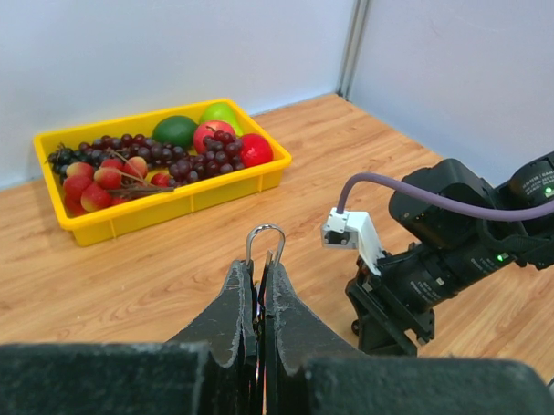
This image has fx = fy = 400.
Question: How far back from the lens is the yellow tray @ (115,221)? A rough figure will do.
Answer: Close to 56 cm.

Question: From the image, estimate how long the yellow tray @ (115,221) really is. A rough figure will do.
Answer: Probably 37 cm.

